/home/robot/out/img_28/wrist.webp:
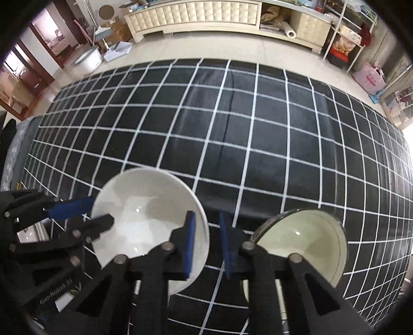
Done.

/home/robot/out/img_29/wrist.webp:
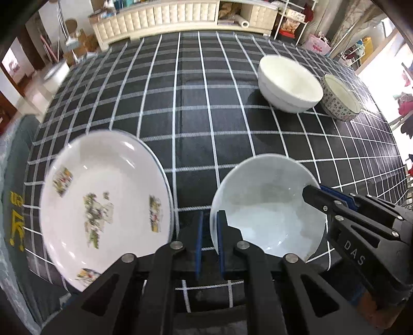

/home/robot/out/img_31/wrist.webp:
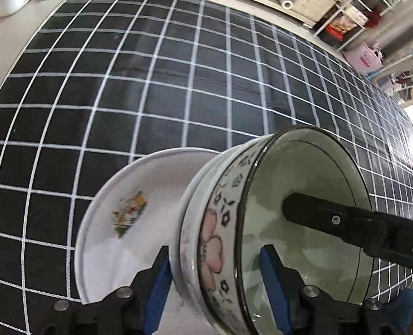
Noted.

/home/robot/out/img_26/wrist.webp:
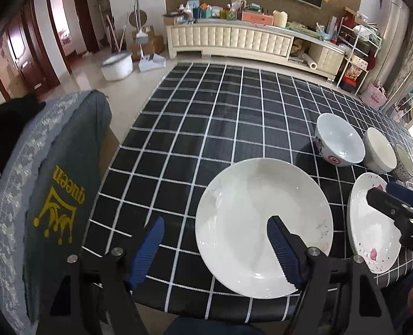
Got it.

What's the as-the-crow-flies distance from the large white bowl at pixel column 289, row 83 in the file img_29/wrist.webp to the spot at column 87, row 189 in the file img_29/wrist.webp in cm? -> roughly 34.6 cm
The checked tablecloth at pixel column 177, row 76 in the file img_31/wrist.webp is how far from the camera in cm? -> roughly 25.2 cm
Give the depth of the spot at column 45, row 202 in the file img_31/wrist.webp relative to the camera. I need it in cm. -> roughly 16.1 cm
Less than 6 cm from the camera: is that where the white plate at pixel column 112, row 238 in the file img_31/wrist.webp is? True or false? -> false
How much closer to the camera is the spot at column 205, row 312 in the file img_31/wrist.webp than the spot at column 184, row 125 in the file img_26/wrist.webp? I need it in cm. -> 22.4 cm
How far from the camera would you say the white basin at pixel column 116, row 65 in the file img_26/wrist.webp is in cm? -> roughly 108.9 cm
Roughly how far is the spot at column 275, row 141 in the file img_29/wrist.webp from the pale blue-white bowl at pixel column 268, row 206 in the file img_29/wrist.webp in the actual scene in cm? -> roughly 9.9 cm
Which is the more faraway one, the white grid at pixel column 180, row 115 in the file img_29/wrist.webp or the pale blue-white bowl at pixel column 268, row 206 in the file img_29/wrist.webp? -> the white grid
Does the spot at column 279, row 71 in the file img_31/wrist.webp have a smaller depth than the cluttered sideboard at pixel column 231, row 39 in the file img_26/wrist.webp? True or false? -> true
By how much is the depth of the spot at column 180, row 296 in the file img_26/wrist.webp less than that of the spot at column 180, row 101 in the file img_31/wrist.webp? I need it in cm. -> 8.1 cm
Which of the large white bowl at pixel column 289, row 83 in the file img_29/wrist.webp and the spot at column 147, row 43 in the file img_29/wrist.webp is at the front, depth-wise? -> the large white bowl at pixel column 289, row 83 in the file img_29/wrist.webp
